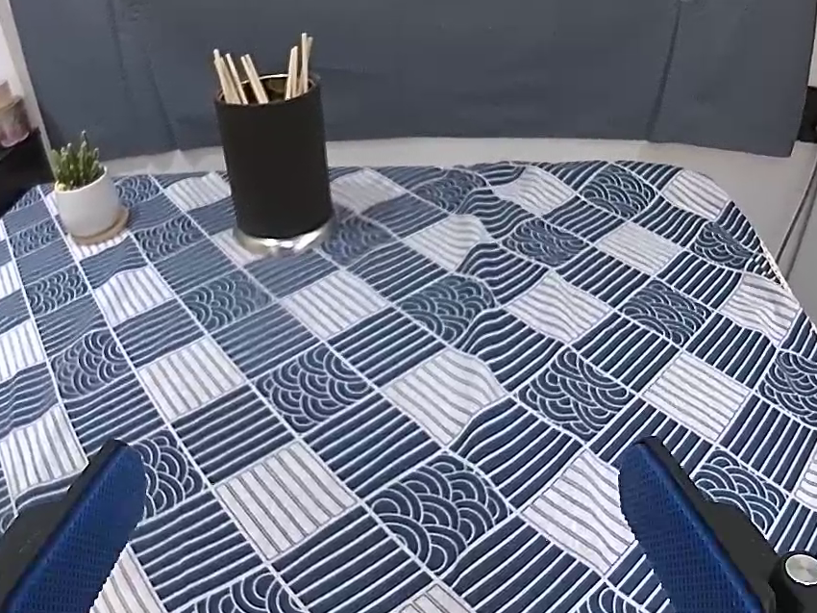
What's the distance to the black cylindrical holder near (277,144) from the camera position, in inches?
Around 21.6 inches.

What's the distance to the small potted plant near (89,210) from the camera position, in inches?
Around 25.0 inches.

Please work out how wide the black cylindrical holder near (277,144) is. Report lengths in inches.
I'd put it at 4.0 inches.

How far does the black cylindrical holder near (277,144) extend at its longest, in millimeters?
About 188 millimeters.

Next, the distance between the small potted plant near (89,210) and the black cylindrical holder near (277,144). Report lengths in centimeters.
My estimate is 26.0 centimeters.

